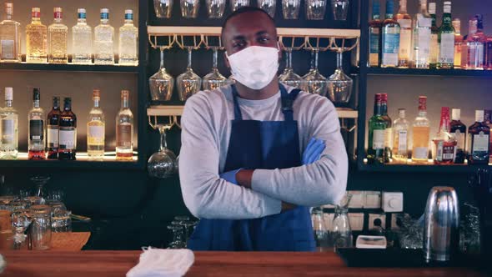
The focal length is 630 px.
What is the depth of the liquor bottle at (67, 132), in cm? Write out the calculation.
Endpoints: (69, 97), (66, 160)
Physical size ≈ 31.5 cm
Apparent size = sqrt((69 - 66)^2 + (160 - 97)^2) = 63 px
Distance = focal length * physical size / apparent size = 630 * 31.5 / 63 = 315.0 cm
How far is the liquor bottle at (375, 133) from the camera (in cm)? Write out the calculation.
Endpoints: (378, 93), (375, 164)
Physical size ≈ 36.2 cm
Apparent size = sqrt((378 - 375)^2 + (164 - 93)^2) = 71 px
Distance = focal length * physical size / apparent size = 630 * 36.2 / 71 = 321.2 cm
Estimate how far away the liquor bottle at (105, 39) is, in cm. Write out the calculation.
Endpoints: (104, 7), (104, 64)
Physical size ≈ 28.5 cm
Apparent size = 64 - 7 = 57 px
Distance = focal length * physical size / apparent size = 630 * 28.5 / 57 = 315.0 cm
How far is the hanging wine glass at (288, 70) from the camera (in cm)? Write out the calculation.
Endpoints: (291, 49), (283, 83)
Physical size ≈ 17.2 cm
Apparent size = sqrt((291 - 283)^2 + (83 - 49)^2) = 35 px
Distance = focal length * physical size / apparent size = 630 * 17.2 / 35 = 309.6 cm
